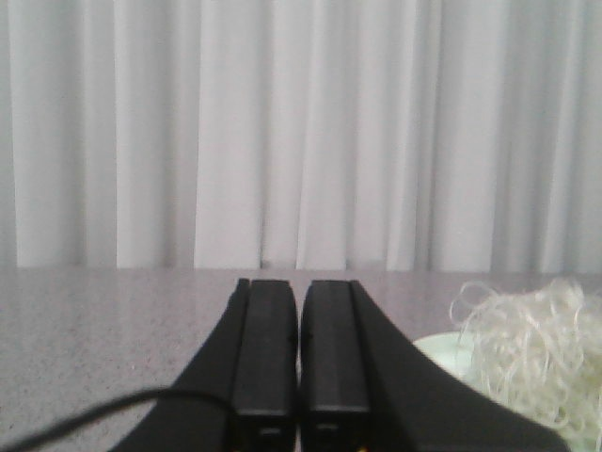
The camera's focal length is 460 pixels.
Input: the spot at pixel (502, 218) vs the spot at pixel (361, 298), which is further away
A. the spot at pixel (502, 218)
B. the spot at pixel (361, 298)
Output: A
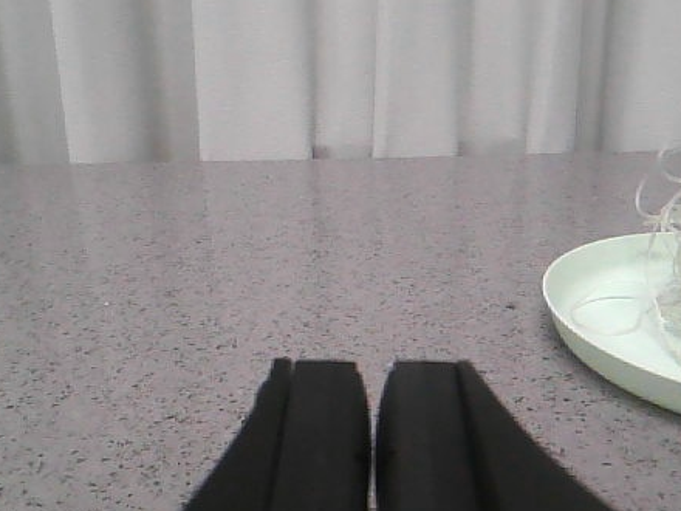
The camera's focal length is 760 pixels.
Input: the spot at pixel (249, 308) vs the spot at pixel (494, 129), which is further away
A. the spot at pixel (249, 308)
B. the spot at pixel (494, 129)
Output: B
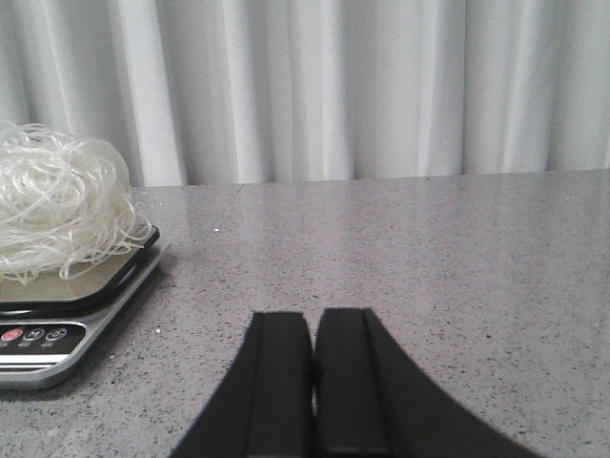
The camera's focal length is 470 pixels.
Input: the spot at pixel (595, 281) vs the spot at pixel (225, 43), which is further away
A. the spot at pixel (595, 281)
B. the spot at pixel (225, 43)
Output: B
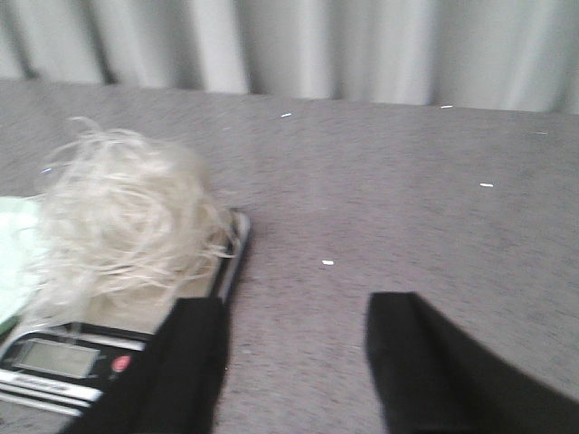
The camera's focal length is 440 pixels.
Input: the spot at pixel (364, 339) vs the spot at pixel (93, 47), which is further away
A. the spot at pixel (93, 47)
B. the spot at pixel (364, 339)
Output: A
